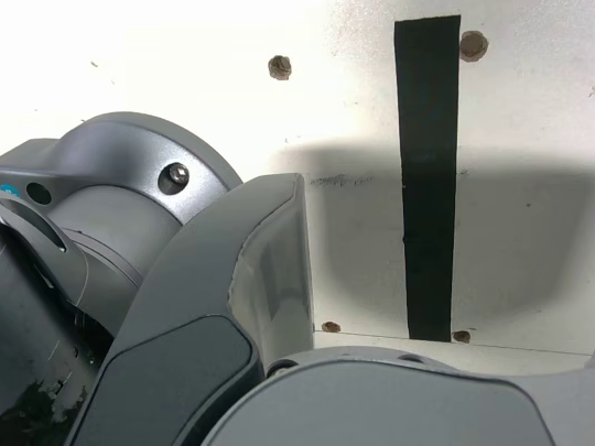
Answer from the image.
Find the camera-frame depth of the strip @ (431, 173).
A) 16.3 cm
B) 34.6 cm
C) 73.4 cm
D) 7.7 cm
A) 16.3 cm
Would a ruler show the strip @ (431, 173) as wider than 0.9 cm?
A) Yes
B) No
A) Yes
